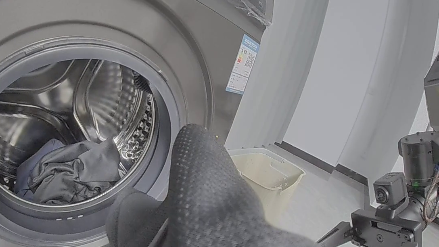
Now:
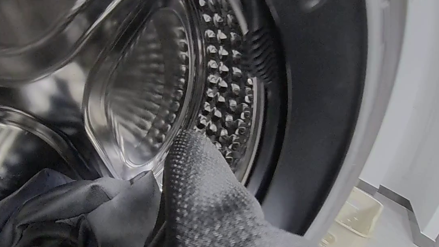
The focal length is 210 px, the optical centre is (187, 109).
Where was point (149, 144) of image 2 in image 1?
[115, 125]
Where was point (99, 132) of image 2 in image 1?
[82, 118]
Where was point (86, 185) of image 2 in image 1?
[77, 144]
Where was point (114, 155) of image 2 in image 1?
[91, 132]
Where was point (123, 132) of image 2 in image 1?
[97, 118]
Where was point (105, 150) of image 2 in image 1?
[86, 129]
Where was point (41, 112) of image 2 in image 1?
[48, 108]
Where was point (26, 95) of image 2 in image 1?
[39, 98]
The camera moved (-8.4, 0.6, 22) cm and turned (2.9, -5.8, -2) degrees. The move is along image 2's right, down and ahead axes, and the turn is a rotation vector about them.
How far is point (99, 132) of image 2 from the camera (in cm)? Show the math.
Match in image 1: (82, 118)
Lens distortion: too large to triangulate
Depth by eye ≈ 31.6 cm
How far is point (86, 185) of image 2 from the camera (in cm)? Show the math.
Match in image 1: (77, 144)
Lens distortion: too large to triangulate
Depth by eye ≈ 20.8 cm
